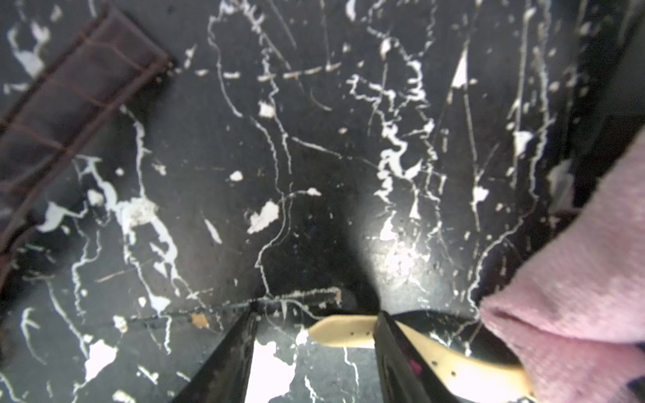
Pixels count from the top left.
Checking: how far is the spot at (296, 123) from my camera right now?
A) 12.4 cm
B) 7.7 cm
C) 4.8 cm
B) 7.7 cm

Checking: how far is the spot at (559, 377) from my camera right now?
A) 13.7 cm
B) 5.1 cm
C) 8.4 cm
C) 8.4 cm

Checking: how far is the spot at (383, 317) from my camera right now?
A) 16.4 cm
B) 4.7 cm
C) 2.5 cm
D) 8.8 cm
D) 8.8 cm

